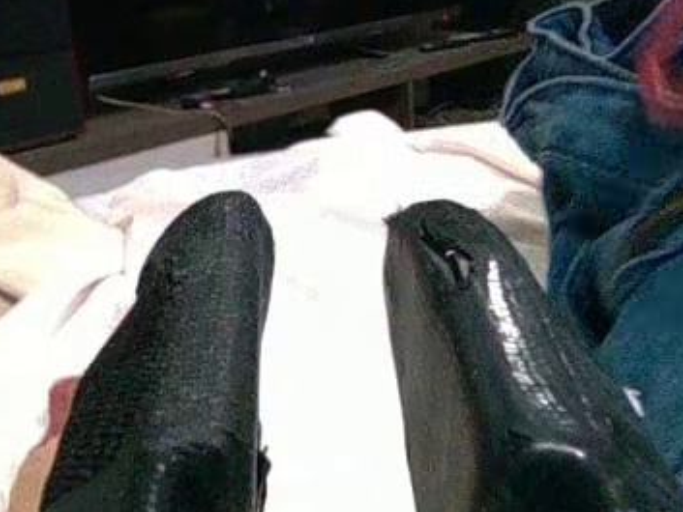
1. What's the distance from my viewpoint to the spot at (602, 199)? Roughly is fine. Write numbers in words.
Two hundred sixty-seven millimetres.
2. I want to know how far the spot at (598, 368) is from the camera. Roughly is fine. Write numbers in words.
Seventy-one millimetres.
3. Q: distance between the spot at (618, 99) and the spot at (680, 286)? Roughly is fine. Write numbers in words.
Seventy-four millimetres.
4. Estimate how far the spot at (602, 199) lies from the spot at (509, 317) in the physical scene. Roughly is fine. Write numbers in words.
Two hundred eight millimetres.
